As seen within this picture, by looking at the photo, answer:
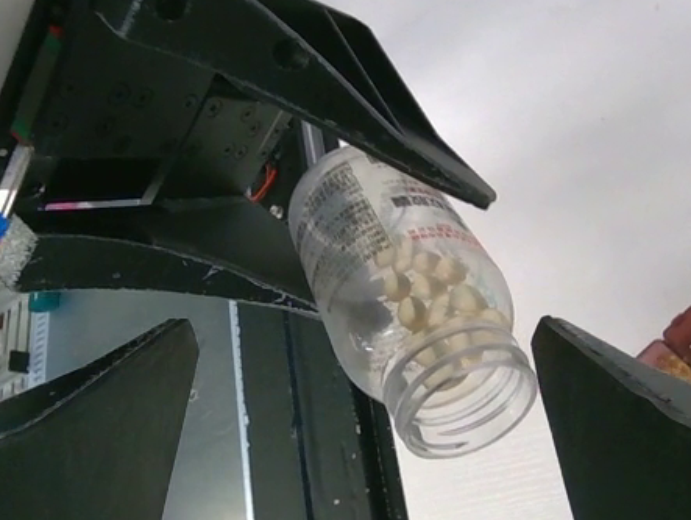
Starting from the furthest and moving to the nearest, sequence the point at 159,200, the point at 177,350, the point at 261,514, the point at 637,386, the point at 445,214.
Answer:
the point at 261,514 → the point at 159,200 → the point at 445,214 → the point at 177,350 → the point at 637,386

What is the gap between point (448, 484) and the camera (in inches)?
17.02

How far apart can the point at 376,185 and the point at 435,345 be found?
0.176 feet

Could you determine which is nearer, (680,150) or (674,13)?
(680,150)

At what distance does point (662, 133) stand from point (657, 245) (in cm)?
8.1

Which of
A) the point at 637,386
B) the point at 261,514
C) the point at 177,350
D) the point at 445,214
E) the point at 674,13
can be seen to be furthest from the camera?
the point at 261,514

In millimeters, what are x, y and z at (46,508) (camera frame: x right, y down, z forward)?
(-40, 33, 82)

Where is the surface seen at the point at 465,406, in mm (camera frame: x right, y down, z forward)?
(29, 36, 148)

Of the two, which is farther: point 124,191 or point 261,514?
point 261,514

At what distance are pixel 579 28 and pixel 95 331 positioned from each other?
24.64 inches

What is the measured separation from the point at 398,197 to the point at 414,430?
63 millimetres

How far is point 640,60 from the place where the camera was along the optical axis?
434mm

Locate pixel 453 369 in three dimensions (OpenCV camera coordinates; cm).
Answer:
(2.5, 2.5, 14.0)

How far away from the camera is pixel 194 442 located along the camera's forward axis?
59.3cm

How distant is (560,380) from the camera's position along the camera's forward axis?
129 millimetres

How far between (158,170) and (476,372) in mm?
114

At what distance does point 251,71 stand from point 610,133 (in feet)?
1.17

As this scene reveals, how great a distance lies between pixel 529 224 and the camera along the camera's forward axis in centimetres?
45.1

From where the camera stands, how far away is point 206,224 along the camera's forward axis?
20.2 centimetres

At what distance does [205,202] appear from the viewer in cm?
21.6

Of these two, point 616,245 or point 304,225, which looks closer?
point 304,225

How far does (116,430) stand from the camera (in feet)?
0.34

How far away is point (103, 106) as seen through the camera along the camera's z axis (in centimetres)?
15.8
